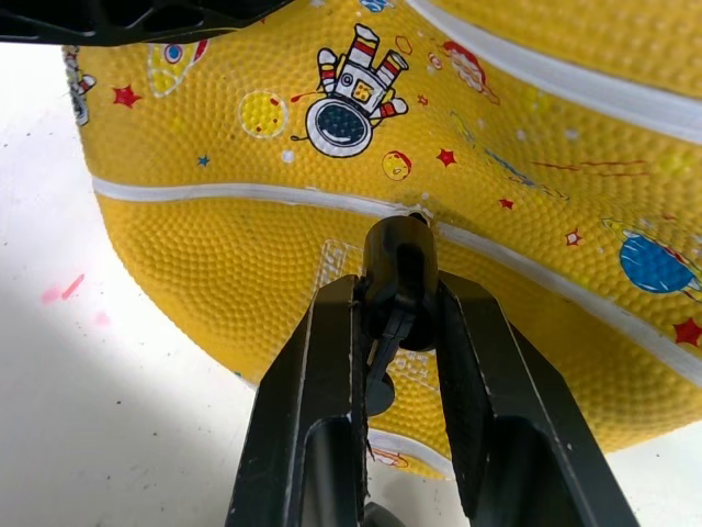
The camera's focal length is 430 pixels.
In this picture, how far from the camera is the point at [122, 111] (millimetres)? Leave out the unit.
104
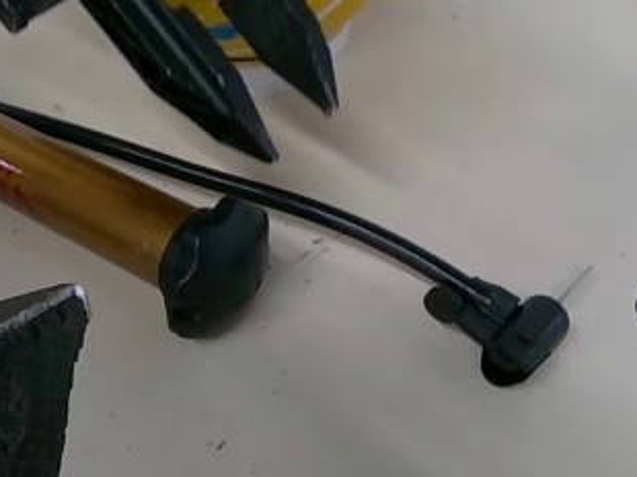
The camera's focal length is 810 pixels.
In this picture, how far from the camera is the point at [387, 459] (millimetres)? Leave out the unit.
226
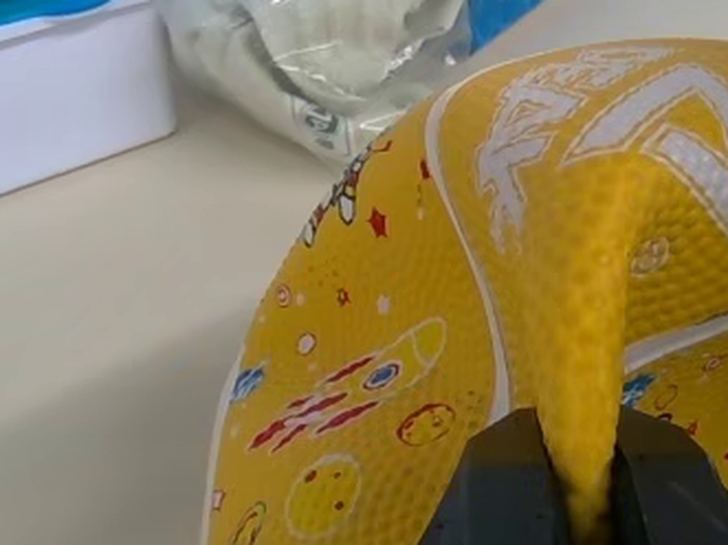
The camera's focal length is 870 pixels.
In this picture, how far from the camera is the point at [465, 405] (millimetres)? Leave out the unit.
121
